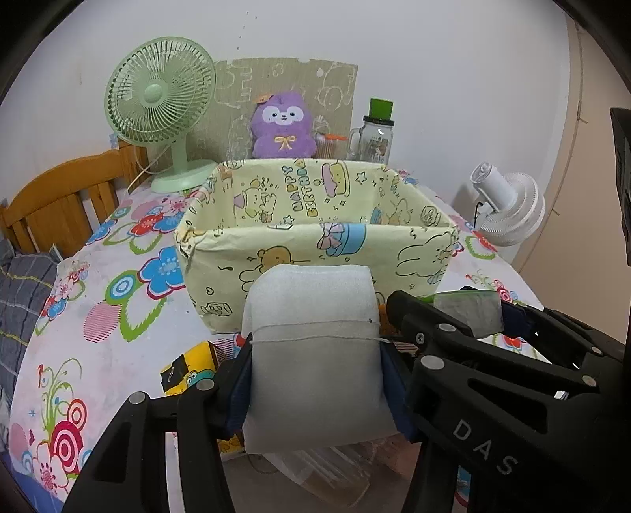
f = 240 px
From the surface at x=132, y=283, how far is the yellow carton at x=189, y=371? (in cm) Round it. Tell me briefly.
The distance is about 18cm.
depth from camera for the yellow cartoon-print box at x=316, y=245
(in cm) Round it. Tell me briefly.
14cm or so.
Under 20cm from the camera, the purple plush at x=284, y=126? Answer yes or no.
no
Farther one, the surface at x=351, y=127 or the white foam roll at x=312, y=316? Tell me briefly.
The surface at x=351, y=127, by depth.
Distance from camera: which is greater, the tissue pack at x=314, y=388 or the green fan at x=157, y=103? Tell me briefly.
The green fan is further away.
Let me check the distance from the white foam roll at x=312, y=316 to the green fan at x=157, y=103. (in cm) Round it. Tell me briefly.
Approximately 43cm.
